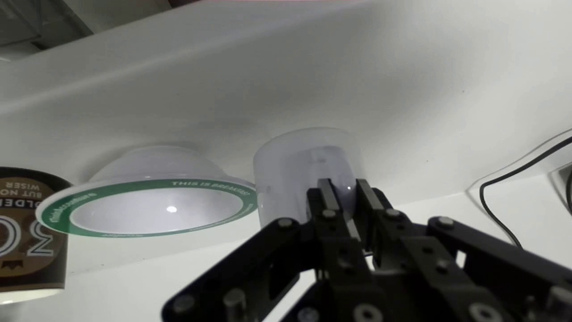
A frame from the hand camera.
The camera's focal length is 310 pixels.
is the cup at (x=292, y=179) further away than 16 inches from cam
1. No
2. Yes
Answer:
1
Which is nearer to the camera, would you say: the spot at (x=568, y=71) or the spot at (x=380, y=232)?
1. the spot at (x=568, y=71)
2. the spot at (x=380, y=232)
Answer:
2
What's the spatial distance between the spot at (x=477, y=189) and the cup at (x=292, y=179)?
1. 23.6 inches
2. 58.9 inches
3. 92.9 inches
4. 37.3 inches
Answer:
1
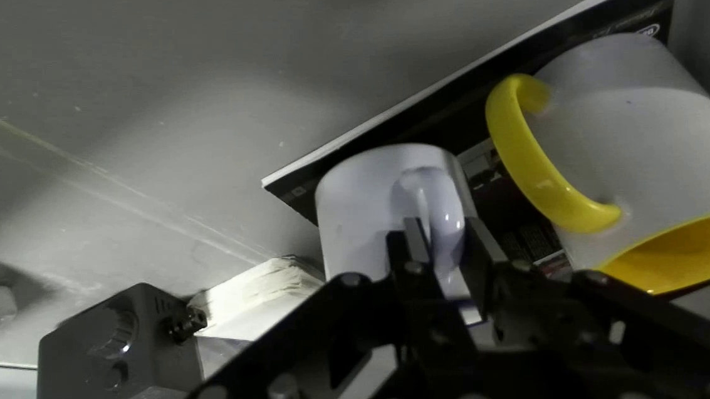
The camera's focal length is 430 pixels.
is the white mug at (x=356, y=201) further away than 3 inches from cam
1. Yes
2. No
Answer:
1
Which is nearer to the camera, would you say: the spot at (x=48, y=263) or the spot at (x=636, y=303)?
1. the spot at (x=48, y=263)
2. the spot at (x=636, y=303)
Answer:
2
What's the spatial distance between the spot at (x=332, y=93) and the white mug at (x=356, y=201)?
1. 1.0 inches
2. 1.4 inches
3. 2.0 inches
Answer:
3
